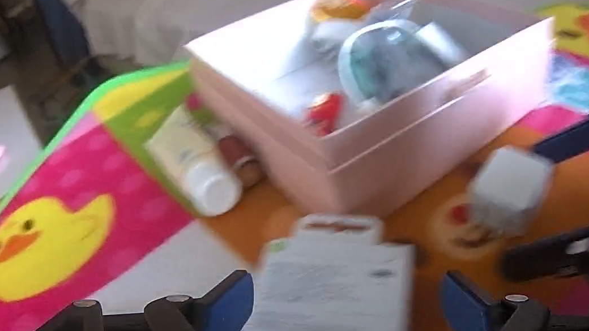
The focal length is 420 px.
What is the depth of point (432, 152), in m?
0.232
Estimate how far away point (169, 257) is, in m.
0.233
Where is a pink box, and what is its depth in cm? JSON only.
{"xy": [256, 71], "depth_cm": 35.4}
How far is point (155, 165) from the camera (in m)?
0.305
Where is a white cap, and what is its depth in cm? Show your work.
Pixel: (216, 191)
Endpoints: (190, 167), (232, 208)
Span in pixels = √((232 − 190)² + (208 − 167)²) = 59 px
Actual span ≈ 3.6 cm
Distance = focal length × actual span ÷ span in pixels = 420 × 3.6 ÷ 59 = 25.6 cm
